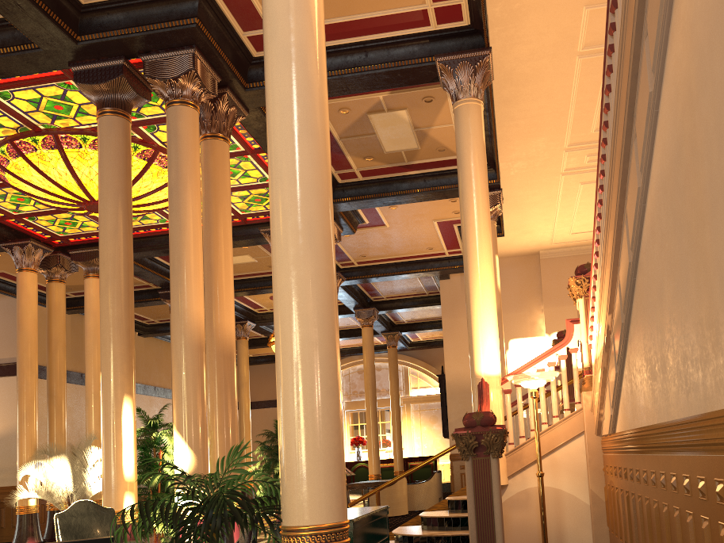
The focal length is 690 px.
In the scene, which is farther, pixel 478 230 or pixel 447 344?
pixel 447 344

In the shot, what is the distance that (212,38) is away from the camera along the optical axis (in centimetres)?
830

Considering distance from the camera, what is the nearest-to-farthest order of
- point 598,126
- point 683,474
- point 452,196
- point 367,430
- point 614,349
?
point 683,474
point 614,349
point 598,126
point 452,196
point 367,430

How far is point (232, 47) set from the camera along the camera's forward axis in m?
8.75

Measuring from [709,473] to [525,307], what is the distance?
1478 centimetres

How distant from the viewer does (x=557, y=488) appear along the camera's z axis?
23.7 feet

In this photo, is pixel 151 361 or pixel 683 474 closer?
pixel 683 474

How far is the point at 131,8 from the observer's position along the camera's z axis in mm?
8095

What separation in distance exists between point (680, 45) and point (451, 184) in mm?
9029

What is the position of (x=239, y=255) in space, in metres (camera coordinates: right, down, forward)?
(-2.80, -0.31, 16.48)

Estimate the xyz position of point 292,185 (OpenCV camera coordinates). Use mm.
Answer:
(-375, -446, 3918)

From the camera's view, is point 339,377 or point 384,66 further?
point 384,66

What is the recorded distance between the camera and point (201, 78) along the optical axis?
8.38m

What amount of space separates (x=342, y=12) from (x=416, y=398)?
2194 centimetres

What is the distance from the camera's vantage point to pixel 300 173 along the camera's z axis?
3.93 m

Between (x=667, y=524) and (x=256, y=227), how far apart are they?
11.5 metres

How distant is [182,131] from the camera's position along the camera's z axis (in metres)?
8.25

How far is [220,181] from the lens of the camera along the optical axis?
29.5ft

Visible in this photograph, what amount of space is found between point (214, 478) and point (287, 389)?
71cm

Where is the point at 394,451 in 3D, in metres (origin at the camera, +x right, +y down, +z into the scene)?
(1.19, 6.30, 23.68)

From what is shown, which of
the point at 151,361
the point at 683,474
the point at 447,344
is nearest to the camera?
the point at 683,474

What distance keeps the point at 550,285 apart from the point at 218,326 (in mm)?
10957

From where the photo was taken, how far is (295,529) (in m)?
3.42
